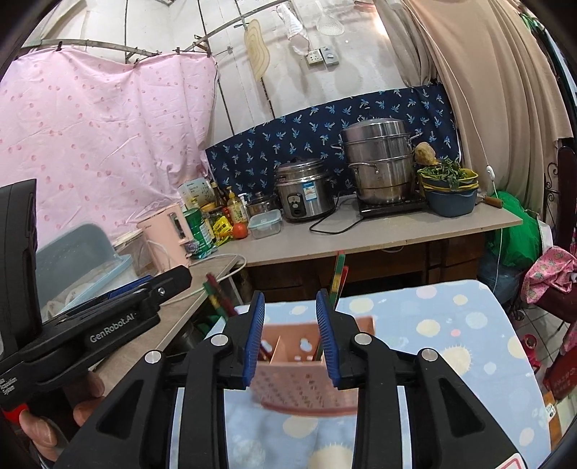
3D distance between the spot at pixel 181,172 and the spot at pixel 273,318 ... 986 millimeters.
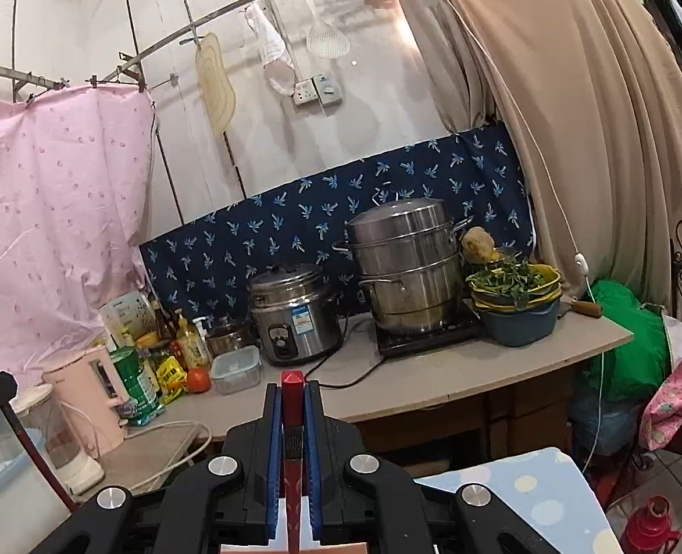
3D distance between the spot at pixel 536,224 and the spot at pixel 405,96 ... 658 millimeters.
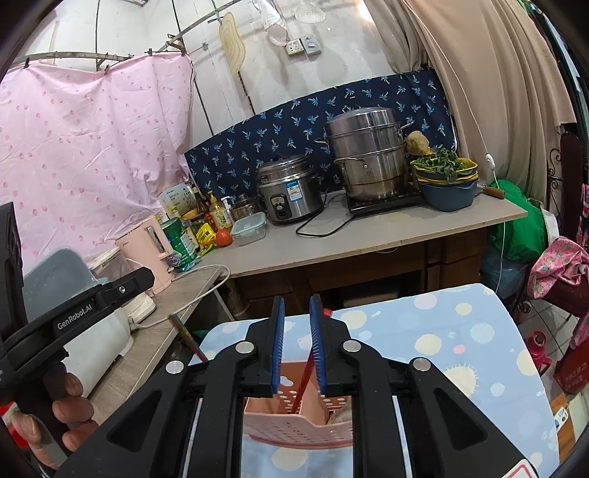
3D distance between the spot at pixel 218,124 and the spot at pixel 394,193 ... 1042 millimeters.
